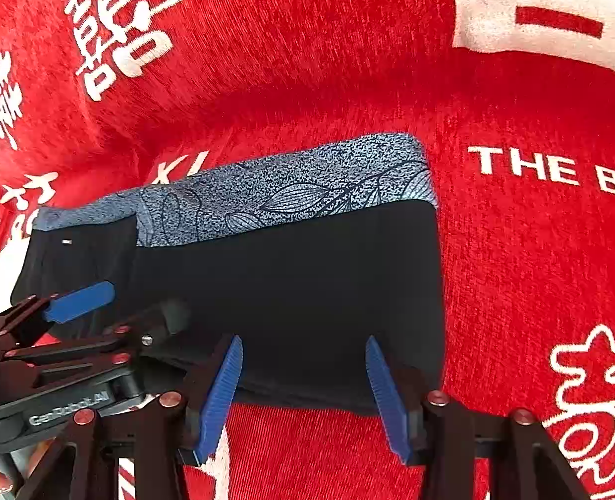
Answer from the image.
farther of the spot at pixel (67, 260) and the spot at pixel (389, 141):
the spot at pixel (67, 260)
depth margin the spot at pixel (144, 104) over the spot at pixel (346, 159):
7.6 centimeters
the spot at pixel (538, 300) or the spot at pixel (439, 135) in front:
the spot at pixel (538, 300)
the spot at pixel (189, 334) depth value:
18.2 centimeters
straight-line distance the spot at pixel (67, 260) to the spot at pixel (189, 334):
28.8 centimeters
